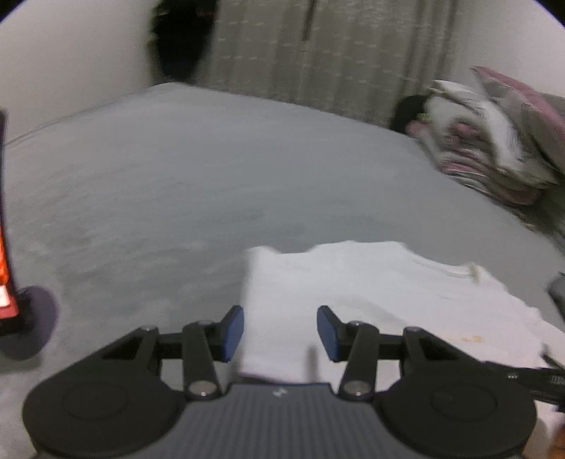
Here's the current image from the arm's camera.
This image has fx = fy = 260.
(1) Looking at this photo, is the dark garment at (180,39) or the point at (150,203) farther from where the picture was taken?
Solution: The dark garment at (180,39).
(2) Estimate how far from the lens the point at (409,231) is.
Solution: About 39.3 cm.
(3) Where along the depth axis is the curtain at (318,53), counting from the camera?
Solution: About 175.7 cm.
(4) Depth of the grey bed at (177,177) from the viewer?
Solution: About 38.9 cm.
